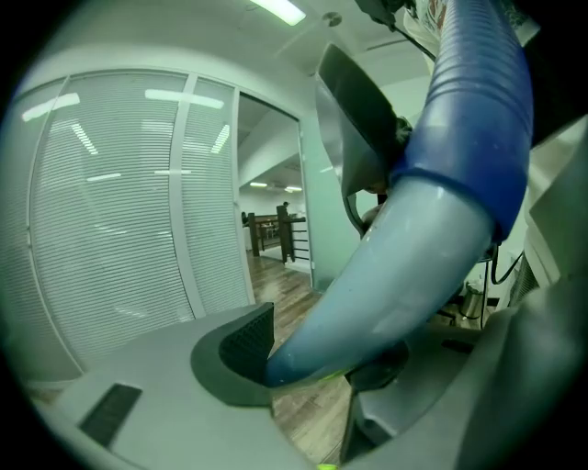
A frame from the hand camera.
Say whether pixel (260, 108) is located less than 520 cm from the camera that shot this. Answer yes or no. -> Yes
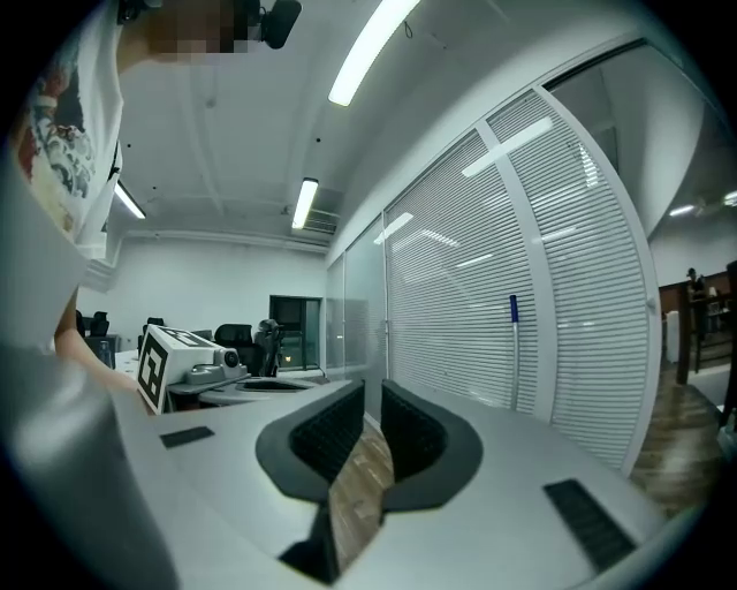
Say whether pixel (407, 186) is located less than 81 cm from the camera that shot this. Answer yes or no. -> No
